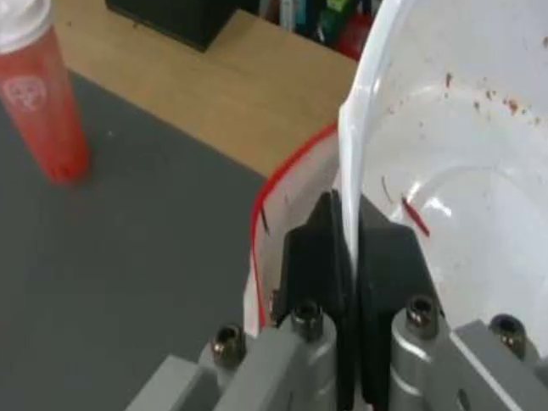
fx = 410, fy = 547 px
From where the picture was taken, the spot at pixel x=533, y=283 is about 18.0 centimeters away.
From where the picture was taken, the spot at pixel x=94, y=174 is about 57.3 centimeters away.
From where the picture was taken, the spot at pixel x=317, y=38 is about 101.7 centimeters away.
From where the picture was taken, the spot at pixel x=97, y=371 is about 45.4 centimeters away.
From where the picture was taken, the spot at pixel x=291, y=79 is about 67.9 centimeters away.
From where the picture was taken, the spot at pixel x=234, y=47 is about 70.9 centimeters away.
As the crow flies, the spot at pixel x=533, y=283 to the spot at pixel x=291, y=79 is 53.9 centimeters.
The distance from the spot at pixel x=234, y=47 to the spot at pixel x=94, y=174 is 27.9 centimeters.
